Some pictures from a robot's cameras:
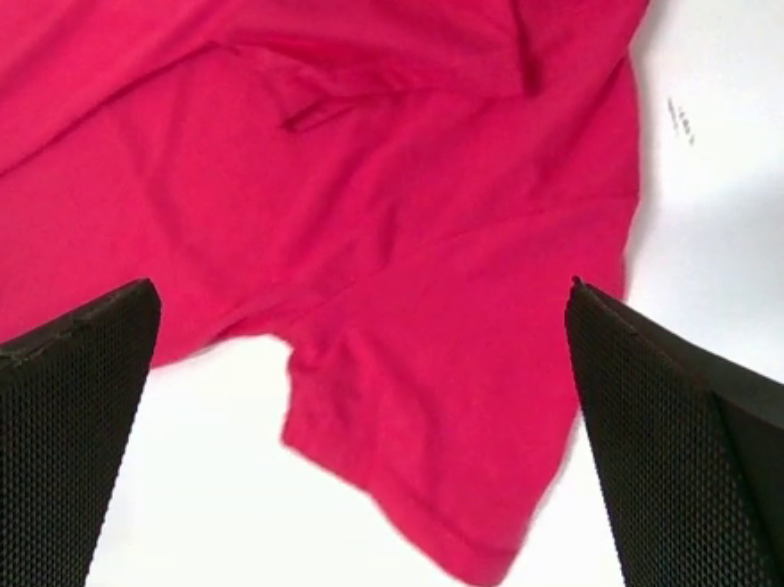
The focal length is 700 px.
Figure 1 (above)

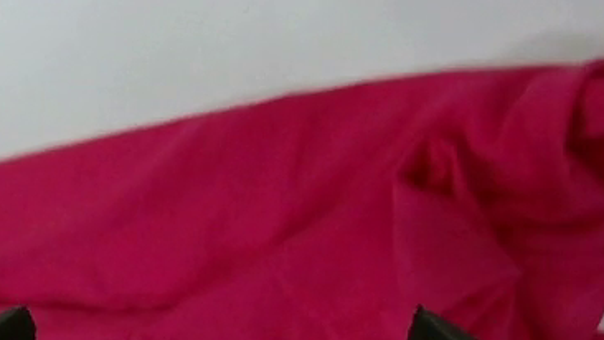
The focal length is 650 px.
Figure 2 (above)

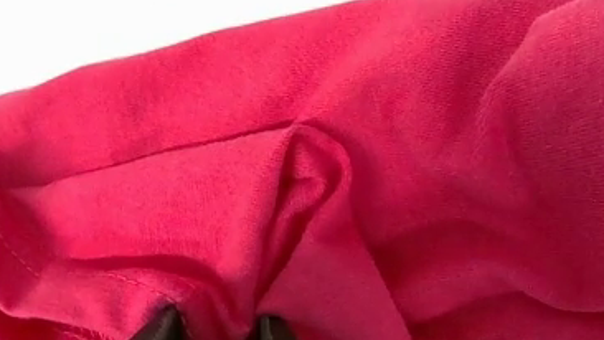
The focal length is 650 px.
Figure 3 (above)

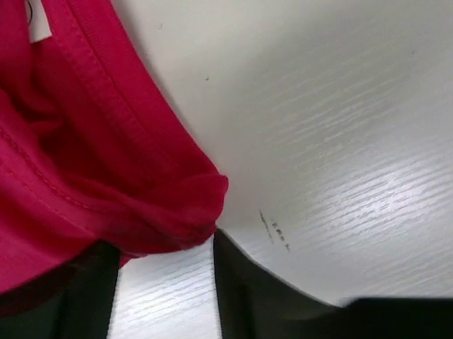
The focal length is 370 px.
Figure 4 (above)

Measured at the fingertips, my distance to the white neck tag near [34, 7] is 10 centimeters.
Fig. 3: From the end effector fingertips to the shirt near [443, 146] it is 6 centimeters.
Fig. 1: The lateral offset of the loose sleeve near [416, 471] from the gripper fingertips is 2 centimeters to the right.
